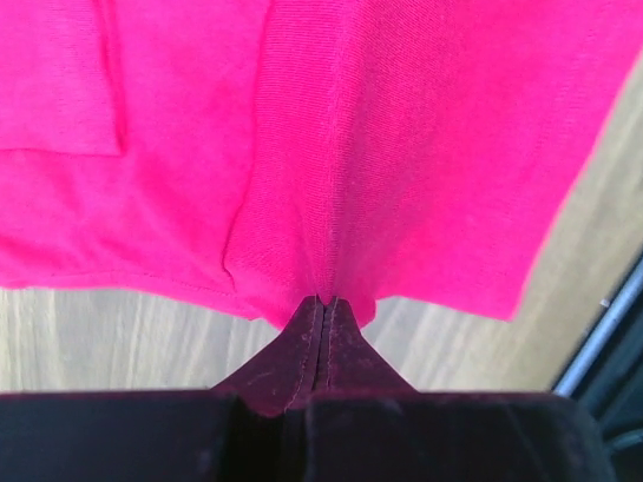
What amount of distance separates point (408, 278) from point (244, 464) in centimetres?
17.6

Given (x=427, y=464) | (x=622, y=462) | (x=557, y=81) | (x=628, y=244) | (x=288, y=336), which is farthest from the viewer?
(x=622, y=462)

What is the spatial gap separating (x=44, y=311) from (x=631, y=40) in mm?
282

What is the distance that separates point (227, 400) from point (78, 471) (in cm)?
1.1

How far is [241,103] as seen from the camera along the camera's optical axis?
0.599 ft

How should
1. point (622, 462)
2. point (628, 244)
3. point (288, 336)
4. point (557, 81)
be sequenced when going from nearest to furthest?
point (288, 336), point (557, 81), point (628, 244), point (622, 462)

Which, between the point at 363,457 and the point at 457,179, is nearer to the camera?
the point at 363,457

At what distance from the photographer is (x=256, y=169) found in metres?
0.188

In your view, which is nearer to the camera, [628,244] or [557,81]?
[557,81]

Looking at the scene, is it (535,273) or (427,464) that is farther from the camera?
(535,273)

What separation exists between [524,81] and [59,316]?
0.780 ft

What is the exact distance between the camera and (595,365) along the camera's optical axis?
23.3cm

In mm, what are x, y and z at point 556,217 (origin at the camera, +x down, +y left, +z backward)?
(-11, -105, -200)

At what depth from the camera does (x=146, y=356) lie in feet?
0.794

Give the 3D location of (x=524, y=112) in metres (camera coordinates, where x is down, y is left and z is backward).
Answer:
(-0.051, -0.080, -0.179)

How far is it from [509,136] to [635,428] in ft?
0.589

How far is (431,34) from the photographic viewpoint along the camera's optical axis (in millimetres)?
161

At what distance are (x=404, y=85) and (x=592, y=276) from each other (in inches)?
5.15

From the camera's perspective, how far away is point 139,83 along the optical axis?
18.3 cm

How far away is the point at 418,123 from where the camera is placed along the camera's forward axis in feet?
0.574

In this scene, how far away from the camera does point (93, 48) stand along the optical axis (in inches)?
6.87

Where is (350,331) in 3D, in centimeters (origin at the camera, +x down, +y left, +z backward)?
(2.1, -0.7, -10.8)

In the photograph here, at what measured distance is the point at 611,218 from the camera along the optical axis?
0.199 m
